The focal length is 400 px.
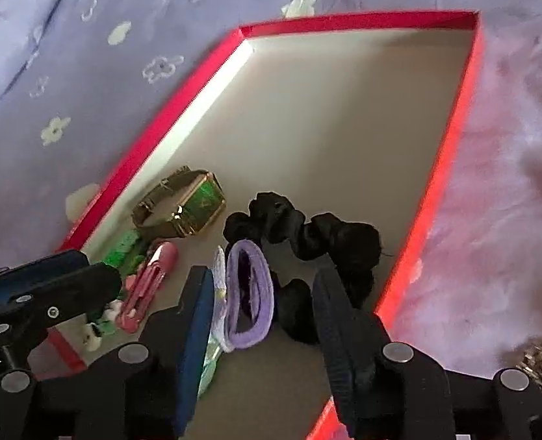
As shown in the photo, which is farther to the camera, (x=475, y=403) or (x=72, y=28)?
(x=72, y=28)

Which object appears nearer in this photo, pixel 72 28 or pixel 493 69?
pixel 493 69

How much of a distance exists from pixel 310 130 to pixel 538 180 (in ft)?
0.46

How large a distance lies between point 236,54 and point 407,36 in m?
0.15

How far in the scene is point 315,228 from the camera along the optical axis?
178 mm

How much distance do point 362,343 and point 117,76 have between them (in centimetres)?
39.3

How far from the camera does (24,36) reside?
0.52m

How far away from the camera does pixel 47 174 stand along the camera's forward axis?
344 mm

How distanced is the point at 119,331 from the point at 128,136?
0.582 feet

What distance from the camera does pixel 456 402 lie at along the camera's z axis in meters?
0.07

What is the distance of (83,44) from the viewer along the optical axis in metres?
0.47

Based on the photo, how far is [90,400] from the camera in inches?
2.68

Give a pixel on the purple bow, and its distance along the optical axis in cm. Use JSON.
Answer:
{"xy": [249, 301], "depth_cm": 17.0}

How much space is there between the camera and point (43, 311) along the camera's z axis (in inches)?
5.46

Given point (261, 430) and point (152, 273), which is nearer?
point (261, 430)

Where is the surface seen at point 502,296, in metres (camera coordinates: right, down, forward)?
(0.096, 0.034, 0.145)

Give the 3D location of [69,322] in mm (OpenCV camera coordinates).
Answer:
(-129, 69, 230)

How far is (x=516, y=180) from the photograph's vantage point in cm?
16.8
